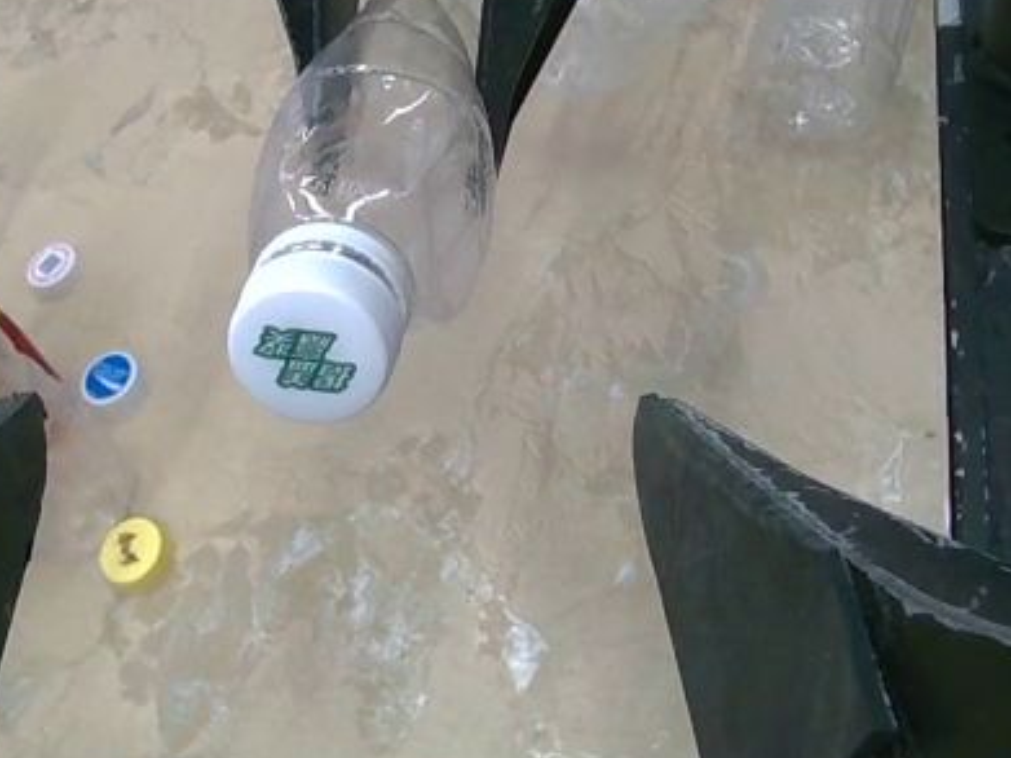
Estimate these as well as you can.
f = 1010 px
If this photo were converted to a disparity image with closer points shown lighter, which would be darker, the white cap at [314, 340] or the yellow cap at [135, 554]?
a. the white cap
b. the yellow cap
b
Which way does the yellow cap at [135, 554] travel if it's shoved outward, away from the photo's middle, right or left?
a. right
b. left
b
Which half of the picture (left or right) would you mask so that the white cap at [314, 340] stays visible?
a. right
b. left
a
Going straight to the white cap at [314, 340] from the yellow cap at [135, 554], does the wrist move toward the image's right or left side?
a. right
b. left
a
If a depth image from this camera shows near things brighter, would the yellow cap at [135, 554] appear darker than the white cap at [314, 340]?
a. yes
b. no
a
